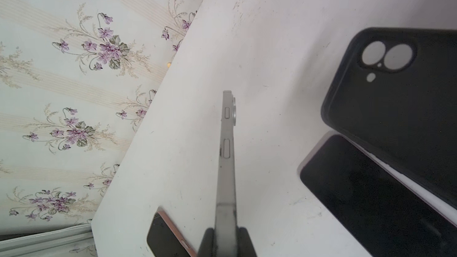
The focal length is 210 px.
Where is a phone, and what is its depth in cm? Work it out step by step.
Pixel: (426, 253)
Endpoints: (366, 250), (412, 192)
Apparent span = √((412 − 366)² + (250 − 192)²) = 74 px
Physical span ≈ 7.0 cm
Distance from the camera = focal length × physical span ÷ apparent span = 210 × 7.0 ÷ 74 = 19.9 cm
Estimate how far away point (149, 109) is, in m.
0.520
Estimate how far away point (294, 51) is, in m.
0.295
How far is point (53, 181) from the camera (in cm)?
53.7
